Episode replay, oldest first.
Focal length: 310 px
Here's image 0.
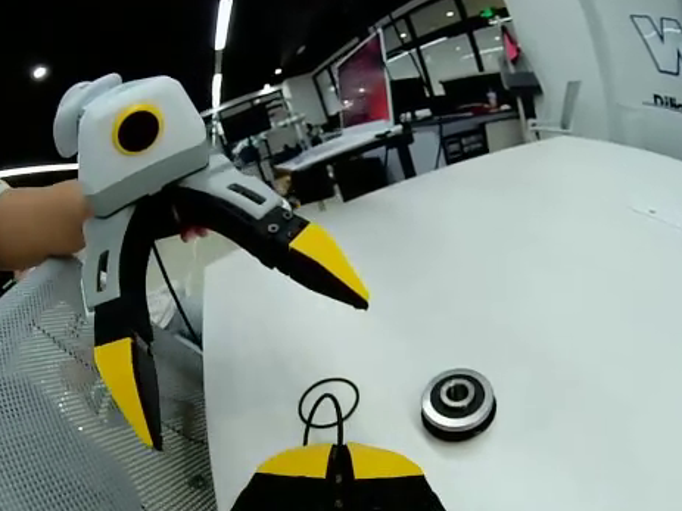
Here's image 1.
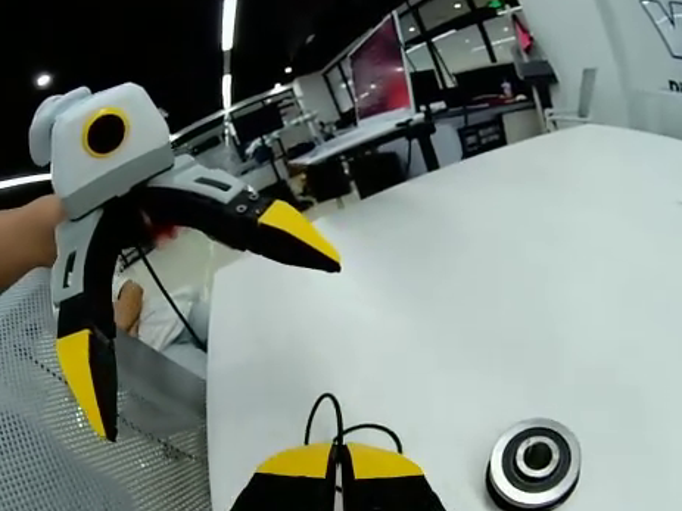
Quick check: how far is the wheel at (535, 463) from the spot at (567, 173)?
480mm
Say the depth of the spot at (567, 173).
398mm
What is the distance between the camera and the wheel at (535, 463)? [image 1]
87mm
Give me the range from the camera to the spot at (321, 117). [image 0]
4687mm
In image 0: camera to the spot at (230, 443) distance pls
178mm
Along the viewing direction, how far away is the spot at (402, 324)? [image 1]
226mm
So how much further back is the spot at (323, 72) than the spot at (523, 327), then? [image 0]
4219mm
